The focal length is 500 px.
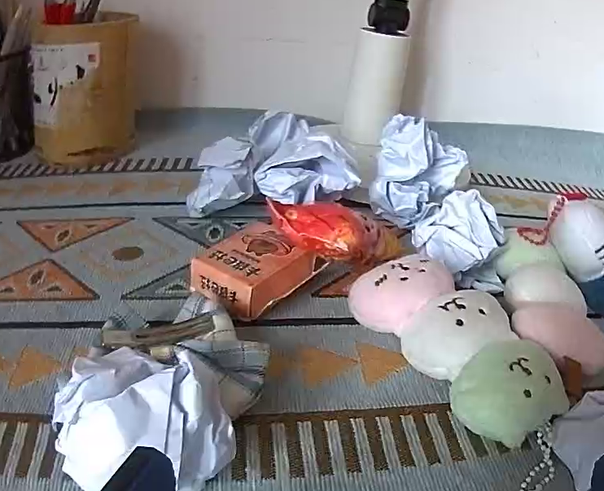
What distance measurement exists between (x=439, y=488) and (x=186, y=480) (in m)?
0.09

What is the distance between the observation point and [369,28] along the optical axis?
396 mm

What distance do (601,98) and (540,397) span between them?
47.4 centimetres

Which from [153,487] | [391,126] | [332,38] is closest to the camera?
[153,487]

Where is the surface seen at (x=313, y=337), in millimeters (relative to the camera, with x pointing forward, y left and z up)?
(229, -5, -42)

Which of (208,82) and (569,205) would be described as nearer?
(569,205)

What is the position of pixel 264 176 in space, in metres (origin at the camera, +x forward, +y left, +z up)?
(0.292, 0.023, 0.041)

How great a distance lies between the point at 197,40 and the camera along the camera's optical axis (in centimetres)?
43.9

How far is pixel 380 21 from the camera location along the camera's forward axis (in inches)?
15.00

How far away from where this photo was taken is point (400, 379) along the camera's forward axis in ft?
0.69

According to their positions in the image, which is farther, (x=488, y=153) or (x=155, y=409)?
(x=488, y=153)

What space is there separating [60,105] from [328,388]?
0.31 metres

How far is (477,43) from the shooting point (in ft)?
1.51

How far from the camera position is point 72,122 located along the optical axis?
1.190 ft

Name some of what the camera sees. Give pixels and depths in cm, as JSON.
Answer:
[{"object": "white paper ball", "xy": [144, 415], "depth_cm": 13.1}, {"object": "white lamp pole", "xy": [398, 7], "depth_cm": 37.6}, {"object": "red snack packet", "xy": [323, 228], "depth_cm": 23.7}, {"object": "orange box", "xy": [255, 269], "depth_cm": 23.8}]

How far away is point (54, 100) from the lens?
35.2 cm

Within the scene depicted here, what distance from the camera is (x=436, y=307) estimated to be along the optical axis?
0.686ft

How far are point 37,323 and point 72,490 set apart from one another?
9.9 cm
